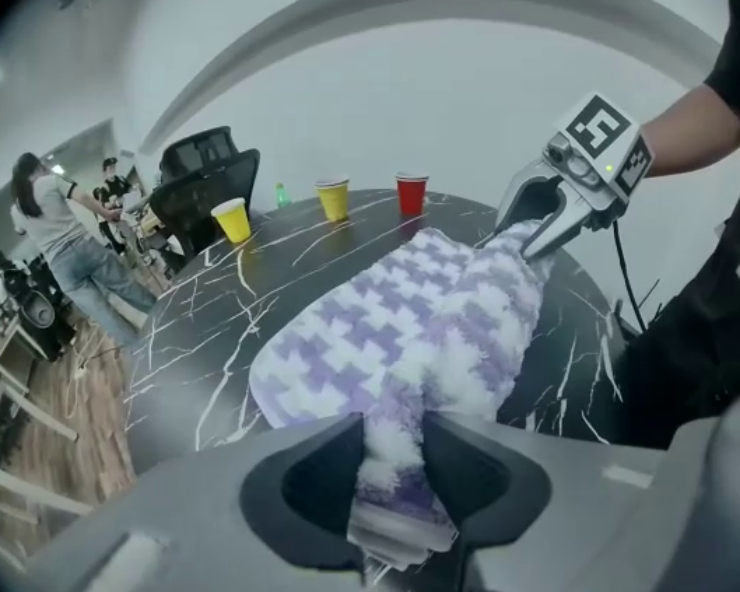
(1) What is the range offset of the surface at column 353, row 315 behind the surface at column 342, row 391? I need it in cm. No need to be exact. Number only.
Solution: 6
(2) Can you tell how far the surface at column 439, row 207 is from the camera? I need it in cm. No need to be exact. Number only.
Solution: 47
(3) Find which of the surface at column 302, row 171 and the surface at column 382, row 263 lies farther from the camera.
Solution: surface at column 302, row 171
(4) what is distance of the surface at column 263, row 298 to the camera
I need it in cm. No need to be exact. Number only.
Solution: 27
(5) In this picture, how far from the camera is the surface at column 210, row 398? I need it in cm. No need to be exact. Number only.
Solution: 17
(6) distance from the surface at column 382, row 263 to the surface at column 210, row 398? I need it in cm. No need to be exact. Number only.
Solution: 26
